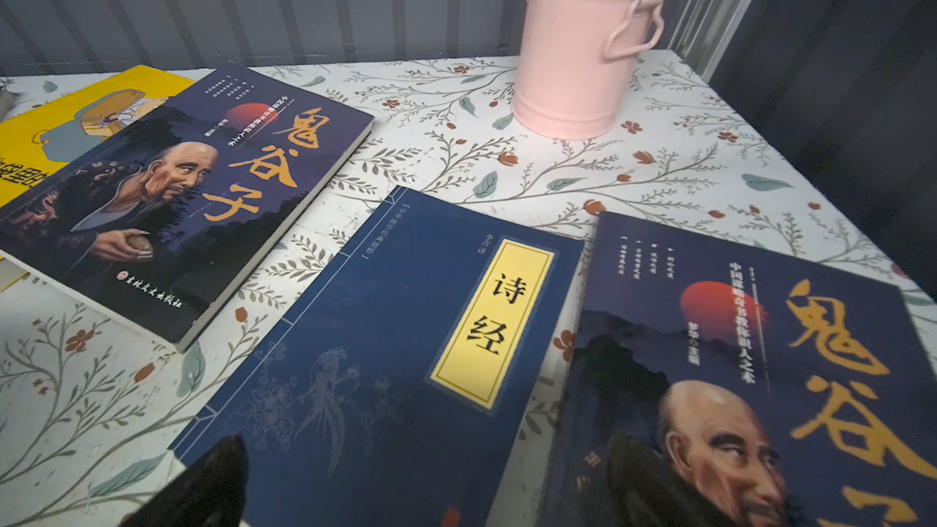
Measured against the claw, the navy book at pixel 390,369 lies left.
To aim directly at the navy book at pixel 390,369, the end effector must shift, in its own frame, down.
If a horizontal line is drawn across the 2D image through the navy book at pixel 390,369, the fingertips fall below it.
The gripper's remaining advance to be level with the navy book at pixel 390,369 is 7.3cm.
